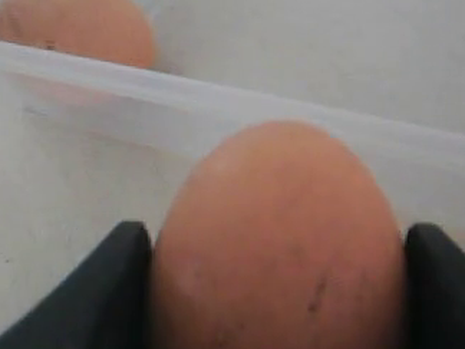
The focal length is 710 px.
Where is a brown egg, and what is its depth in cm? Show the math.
Pixel: (279, 269)
Opposite edges: (151, 290), (405, 290)
Apparent size = 405 - 151 = 254 px
Actual size ≈ 3.6 cm
Depth = focal length · actual size / apparent size = 710 · 3.6 / 254 = 10.1 cm
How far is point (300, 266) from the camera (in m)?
0.094
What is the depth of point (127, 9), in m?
0.226
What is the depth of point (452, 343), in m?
0.091
